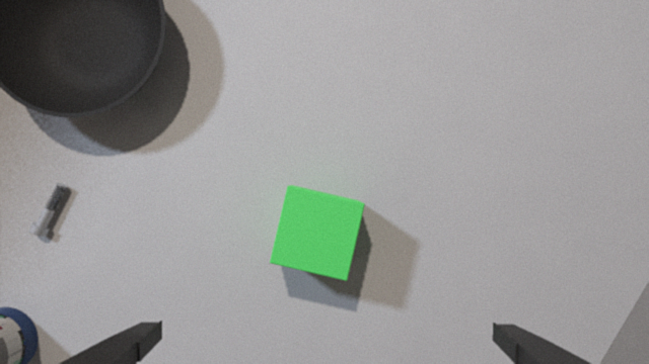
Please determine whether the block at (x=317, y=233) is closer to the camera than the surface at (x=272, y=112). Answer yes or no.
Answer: yes
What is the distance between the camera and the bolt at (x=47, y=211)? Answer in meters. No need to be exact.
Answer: I'd estimate 0.33 meters.
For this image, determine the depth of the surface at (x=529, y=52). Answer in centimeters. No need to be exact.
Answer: Roughly 35 centimeters from the viewpoint.
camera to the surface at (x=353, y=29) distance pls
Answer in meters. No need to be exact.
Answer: Around 0.35 meters.
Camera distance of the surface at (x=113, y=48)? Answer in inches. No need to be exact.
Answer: Maybe 13 inches.
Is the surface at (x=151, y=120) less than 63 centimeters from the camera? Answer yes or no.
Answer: yes
